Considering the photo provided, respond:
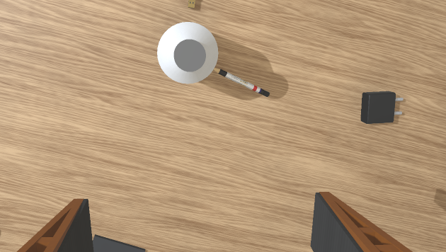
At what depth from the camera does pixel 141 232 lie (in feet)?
1.685

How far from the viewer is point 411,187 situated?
556 mm

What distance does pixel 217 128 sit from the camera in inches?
19.32

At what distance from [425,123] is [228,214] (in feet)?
1.003

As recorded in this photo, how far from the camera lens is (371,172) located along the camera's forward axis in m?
0.540

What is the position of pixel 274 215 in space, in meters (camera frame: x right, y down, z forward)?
(0.073, 0.130, 0.536)

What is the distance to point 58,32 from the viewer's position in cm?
43.0

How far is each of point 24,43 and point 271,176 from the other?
0.371m

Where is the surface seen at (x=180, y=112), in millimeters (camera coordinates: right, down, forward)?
(-57, -17, 478)

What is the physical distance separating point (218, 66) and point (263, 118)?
3.75 inches

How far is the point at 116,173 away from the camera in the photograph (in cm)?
48.7

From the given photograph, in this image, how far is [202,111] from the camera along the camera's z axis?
482 millimetres

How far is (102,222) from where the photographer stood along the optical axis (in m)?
0.501

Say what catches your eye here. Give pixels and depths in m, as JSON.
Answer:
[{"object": "pencil", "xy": [242, 82], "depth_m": 0.473}, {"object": "bottle", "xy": [187, 52], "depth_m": 0.332}]
